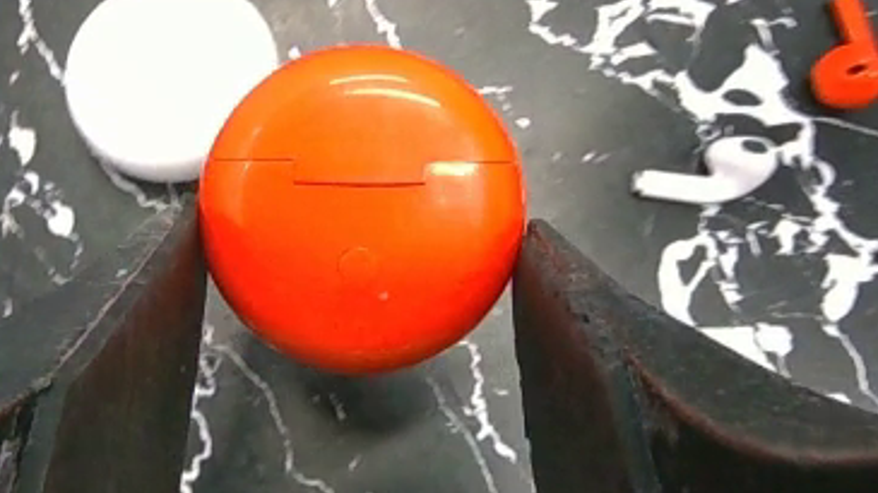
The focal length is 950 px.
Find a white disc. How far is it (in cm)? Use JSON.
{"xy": [176, 46], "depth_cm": 22.1}
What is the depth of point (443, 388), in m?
0.213
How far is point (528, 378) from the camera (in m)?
0.137
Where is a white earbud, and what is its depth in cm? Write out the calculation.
Position in the image: (737, 164)
Endpoints: (656, 199), (774, 151)
Apparent size = sqrt((774 - 656)^2 + (199 - 151)^2) = 127 px
Actual size: about 2.9 cm
Distance from the camera = focal length * actual size / apparent size = 950 * 2.9 / 127 = 21.7 cm
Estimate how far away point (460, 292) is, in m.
0.135
